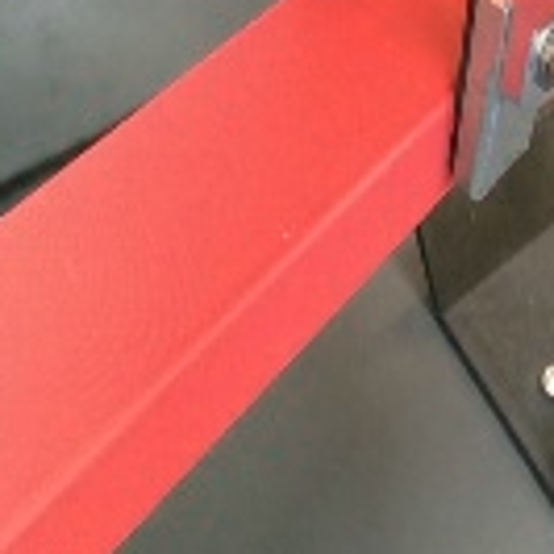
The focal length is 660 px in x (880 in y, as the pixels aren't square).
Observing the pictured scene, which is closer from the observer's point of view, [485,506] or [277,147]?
[277,147]

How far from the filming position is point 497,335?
0.269 m

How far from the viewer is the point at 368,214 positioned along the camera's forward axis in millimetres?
127

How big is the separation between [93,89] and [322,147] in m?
0.222

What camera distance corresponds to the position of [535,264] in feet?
0.927

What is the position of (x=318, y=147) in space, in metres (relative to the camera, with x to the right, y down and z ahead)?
(0.008, -0.019, 0.127)

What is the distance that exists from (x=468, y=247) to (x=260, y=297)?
180 mm

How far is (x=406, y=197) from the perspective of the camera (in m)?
0.133

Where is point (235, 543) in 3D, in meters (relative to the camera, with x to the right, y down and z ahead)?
(-0.014, 0.073, 0.250)

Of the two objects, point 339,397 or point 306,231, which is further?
point 339,397

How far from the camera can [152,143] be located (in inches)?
5.14

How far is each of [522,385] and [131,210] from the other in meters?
0.191

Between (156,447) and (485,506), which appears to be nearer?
(156,447)

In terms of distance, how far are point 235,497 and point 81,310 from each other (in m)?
0.154

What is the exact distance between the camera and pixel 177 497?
0.852 feet

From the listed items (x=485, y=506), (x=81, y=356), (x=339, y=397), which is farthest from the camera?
(x=339, y=397)

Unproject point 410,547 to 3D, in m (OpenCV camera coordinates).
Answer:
(0.050, 0.076, 0.245)

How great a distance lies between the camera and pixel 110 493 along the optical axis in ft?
0.366

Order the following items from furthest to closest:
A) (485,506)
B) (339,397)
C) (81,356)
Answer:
(339,397) > (485,506) > (81,356)

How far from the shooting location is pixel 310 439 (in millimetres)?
264

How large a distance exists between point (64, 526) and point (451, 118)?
9.0 cm

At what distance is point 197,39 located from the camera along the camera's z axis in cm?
33.3
